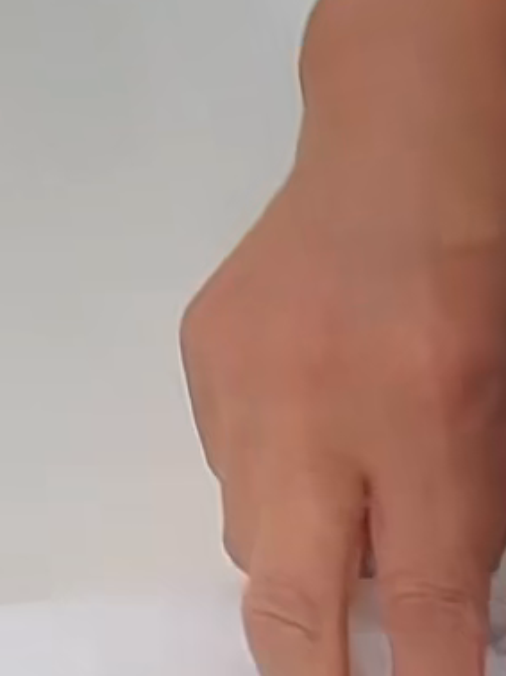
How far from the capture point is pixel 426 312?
7.19 inches

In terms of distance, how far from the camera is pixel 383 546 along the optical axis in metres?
0.185

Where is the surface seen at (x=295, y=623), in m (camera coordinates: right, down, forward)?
(0.007, 0.050, 0.177)

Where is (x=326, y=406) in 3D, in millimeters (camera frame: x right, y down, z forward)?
(13, 13, 182)

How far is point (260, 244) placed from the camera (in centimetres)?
21.7

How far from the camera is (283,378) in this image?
0.615 ft

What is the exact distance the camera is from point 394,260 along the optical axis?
19.2 centimetres

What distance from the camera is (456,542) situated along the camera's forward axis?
181 millimetres

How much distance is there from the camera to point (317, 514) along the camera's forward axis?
0.180 meters

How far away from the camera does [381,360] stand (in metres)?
0.181

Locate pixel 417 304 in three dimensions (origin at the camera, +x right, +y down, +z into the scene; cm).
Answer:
(2.8, -0.5, 18.4)

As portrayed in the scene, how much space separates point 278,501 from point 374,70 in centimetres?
9.4

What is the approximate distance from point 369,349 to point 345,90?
68 millimetres

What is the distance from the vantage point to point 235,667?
0.678 feet
